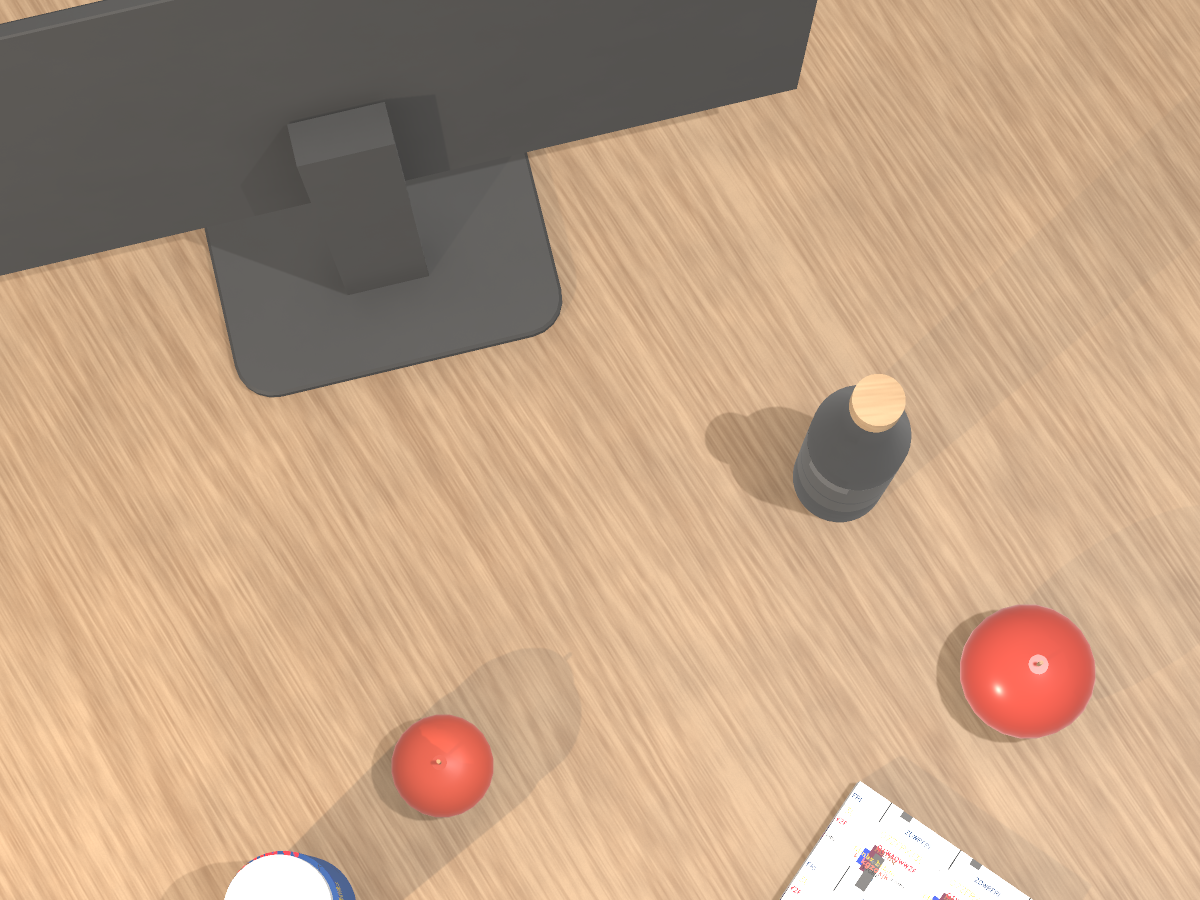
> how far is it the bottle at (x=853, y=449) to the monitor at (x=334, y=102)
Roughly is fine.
About 0.4 m
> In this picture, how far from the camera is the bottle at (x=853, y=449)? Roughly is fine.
About 1.4 m
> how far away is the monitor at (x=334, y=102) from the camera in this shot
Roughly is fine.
About 1.3 m
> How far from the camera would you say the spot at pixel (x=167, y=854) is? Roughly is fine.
About 1.5 m
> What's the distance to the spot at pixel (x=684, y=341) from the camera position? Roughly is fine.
About 1.6 m
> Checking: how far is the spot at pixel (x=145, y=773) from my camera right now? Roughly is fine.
About 1.5 m
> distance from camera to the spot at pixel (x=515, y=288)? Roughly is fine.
About 1.6 m
